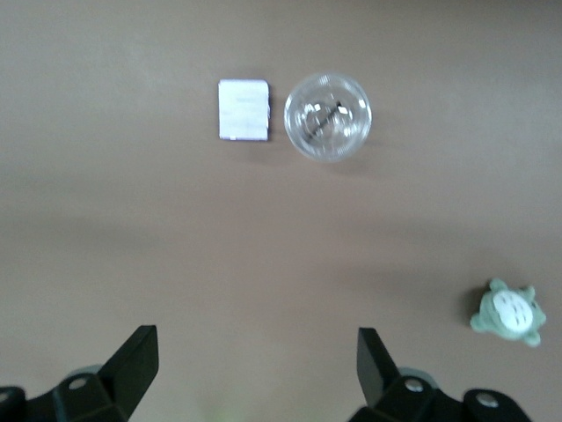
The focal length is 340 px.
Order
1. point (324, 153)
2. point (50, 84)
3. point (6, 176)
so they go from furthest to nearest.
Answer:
point (6, 176)
point (50, 84)
point (324, 153)

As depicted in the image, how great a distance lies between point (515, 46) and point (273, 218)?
1.459ft

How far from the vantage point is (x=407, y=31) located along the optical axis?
49.4cm

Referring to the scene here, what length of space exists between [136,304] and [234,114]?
1.232ft

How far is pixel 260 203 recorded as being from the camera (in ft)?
1.83

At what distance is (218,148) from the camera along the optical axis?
21.38 inches

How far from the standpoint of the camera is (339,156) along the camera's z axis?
1.309ft

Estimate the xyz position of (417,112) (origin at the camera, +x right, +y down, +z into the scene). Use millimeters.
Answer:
(209, -151, 518)

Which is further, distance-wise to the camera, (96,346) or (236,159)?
(96,346)

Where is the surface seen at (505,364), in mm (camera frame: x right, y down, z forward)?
(404, 276, 603)

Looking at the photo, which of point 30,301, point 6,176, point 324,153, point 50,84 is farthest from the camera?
point 30,301

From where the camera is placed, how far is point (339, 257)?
0.57m

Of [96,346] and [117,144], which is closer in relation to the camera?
[117,144]

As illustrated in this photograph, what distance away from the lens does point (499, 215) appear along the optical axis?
1.793 ft

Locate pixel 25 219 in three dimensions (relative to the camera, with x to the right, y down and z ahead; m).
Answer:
(-0.437, 0.015, 0.581)

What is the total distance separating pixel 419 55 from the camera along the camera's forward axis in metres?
0.50

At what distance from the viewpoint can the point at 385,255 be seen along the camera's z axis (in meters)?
0.57

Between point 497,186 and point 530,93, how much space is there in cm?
14.4

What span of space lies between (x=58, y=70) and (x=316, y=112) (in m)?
0.42

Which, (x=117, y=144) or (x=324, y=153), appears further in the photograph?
(x=117, y=144)

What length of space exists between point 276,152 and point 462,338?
1.512ft

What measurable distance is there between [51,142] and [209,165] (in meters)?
0.26

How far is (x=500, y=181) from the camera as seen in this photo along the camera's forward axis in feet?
1.75
